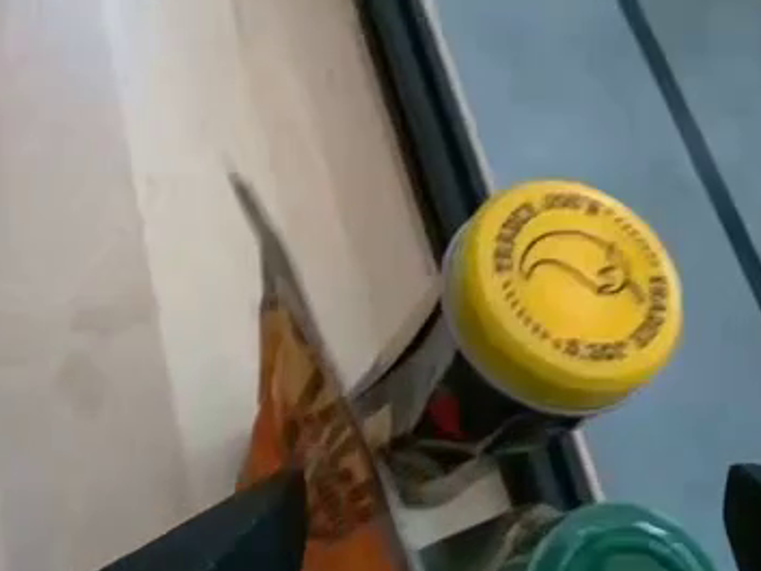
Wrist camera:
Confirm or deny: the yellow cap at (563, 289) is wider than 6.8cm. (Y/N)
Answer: N
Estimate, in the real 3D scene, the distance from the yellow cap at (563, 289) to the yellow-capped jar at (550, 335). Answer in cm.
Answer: 1.1cm
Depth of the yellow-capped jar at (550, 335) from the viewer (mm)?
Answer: 134mm
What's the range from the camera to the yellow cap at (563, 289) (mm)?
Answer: 139mm
